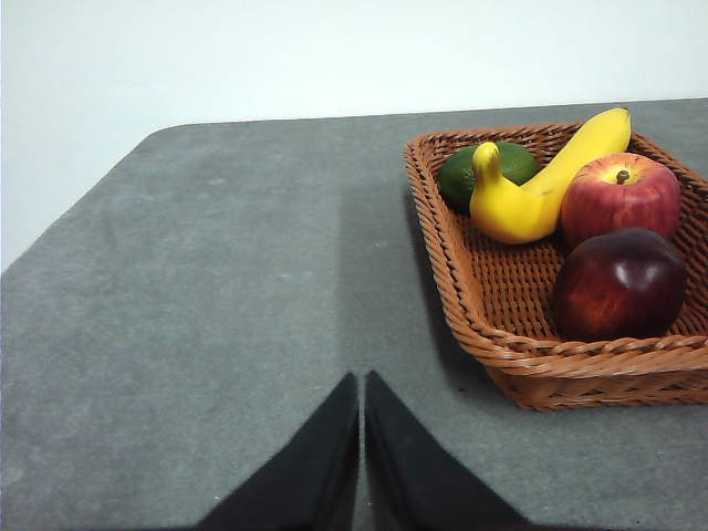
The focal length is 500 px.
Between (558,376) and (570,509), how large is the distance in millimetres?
59

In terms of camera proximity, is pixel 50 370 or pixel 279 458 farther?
pixel 50 370

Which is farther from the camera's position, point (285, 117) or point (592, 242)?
point (285, 117)

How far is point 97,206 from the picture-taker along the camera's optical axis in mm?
494

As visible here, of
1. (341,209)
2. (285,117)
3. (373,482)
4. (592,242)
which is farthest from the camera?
(285,117)

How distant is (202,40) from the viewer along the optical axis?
0.65 metres

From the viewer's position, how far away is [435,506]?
7.0 centimetres

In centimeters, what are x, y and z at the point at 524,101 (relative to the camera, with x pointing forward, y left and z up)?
(71.2, -22.9, 23.3)

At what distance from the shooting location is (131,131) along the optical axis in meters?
0.71

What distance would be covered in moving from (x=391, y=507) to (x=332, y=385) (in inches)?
7.86

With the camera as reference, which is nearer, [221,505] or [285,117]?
[221,505]

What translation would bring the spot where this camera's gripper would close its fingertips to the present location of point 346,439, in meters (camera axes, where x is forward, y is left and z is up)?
(-0.030, 0.004, -0.003)

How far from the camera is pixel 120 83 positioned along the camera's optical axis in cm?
67.4

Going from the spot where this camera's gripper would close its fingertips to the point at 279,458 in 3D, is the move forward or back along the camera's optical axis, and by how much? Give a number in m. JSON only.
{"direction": "back", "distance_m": 0.040}

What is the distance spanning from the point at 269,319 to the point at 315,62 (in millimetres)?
458

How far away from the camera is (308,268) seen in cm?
38.4

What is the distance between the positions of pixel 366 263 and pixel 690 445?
0.23m

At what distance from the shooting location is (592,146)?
1.240 ft

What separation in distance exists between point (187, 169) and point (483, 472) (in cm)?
46.7

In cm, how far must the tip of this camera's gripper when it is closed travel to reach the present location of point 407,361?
17.5

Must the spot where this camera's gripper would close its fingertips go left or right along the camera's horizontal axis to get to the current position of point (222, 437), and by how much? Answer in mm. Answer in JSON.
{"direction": "left", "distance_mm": 71}

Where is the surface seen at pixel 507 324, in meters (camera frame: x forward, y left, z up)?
(0.302, -0.087, -0.035)

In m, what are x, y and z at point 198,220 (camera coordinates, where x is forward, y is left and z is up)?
(0.459, 0.149, 0.042)

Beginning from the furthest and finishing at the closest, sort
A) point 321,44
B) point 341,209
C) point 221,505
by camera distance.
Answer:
point 321,44
point 341,209
point 221,505

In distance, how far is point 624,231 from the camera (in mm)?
268

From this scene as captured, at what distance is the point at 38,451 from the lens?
252mm

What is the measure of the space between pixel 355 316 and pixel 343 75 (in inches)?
18.01
